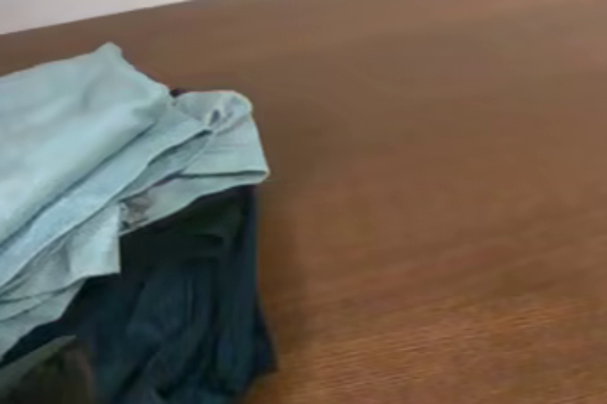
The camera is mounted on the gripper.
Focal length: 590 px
Determine the axial distance between the fingertips and the navy cloth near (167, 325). Answer in m.
=> 0.125
what sideways move puts the gripper in line with the navy cloth (m)? Positive means left.
=> +0.092
